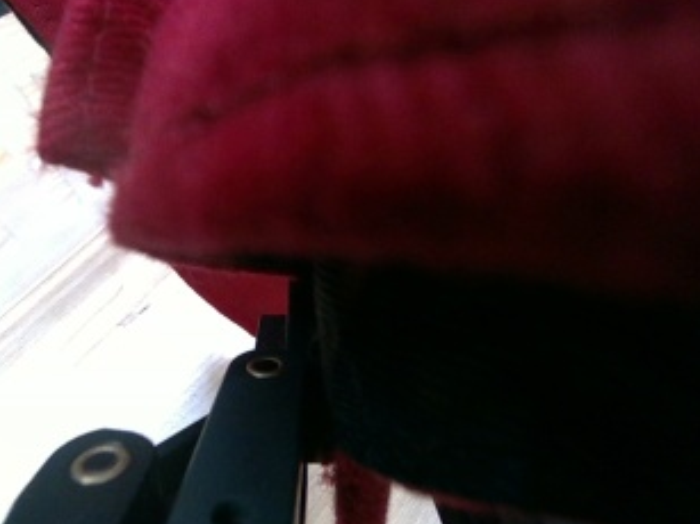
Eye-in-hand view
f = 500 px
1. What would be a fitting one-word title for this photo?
Fabric
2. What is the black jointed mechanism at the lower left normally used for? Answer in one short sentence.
It is normally used for gripping and holding objects.
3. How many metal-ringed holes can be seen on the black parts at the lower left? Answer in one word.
Two
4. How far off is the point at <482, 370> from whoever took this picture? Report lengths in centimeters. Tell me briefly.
I'd estimate 5.8 centimetres.
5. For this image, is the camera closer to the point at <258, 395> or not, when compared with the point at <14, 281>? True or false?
True
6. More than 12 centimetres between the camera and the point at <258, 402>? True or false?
False
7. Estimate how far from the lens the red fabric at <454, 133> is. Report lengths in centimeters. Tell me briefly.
That's 5.3 centimetres.
